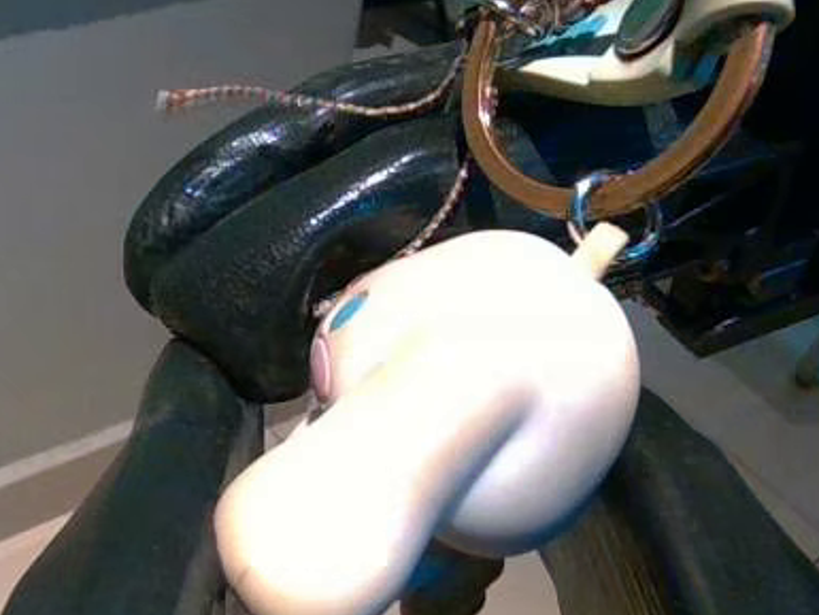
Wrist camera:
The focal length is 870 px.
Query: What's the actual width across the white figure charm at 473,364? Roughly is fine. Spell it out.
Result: Thirty-seven millimetres
